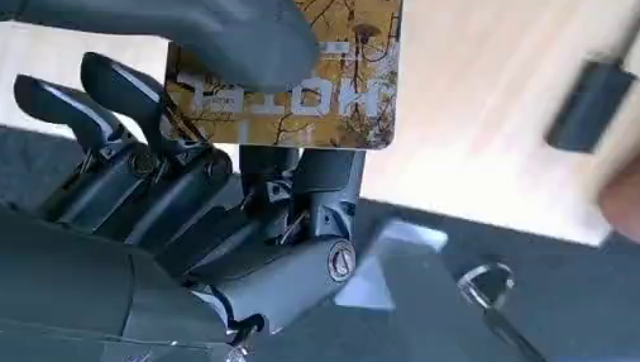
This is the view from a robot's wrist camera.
Compute the depth of the pale tabletop located at (x=516, y=19) in camera coordinates. In centimeters, please. Format: JSON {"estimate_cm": 33.0}
Quick one: depth of the surface at (x=590, y=62)? In centimeters, please. Format: JSON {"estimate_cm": 38.6}
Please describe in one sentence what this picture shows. A dark robotic hand with jointed fingers holds a yellowish-brown card with a branch pattern and pale lettering above a light wooden surface and a dark grey area.
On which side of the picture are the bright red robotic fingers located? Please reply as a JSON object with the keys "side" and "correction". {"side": "left", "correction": "The robotic fingers are dark grey, not bright red."}
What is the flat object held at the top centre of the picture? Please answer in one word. Card
